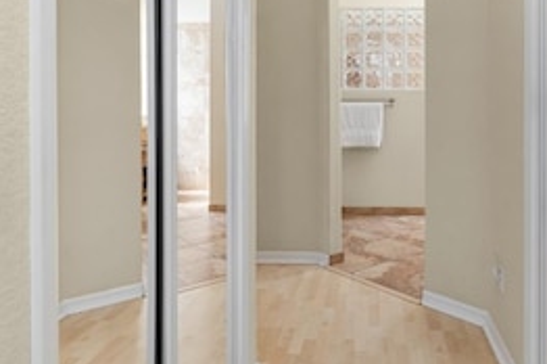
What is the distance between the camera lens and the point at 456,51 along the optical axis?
10.3 ft

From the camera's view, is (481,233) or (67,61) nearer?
(67,61)

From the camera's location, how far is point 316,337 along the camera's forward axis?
317cm

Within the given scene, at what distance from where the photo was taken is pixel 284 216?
4390mm

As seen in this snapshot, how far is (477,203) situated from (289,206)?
1.50m

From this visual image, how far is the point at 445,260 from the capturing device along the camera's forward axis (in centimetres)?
340

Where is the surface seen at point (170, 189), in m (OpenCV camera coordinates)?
(-0.26, 0.01, 1.73)

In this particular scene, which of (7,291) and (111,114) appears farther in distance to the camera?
(111,114)

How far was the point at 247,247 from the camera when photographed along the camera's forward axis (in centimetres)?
250

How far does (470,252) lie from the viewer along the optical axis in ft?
10.6

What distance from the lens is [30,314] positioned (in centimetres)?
99

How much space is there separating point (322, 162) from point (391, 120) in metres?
1.65

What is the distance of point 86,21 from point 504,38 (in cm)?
189

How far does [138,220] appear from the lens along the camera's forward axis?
1.62 meters

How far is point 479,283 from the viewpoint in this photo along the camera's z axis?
3.18m

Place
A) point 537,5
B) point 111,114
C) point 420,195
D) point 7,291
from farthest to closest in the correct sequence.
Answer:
point 420,195
point 537,5
point 111,114
point 7,291

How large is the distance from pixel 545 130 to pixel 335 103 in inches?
84.1

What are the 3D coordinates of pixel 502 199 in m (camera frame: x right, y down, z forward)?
(0.99, 0.07, 2.75)

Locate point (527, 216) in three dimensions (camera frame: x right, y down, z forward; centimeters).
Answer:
(91, 12, 229)

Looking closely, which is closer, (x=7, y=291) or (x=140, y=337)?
(x=7, y=291)

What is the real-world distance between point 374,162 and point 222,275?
3.55 metres

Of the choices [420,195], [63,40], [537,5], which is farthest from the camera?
[420,195]

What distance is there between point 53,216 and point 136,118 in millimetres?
600
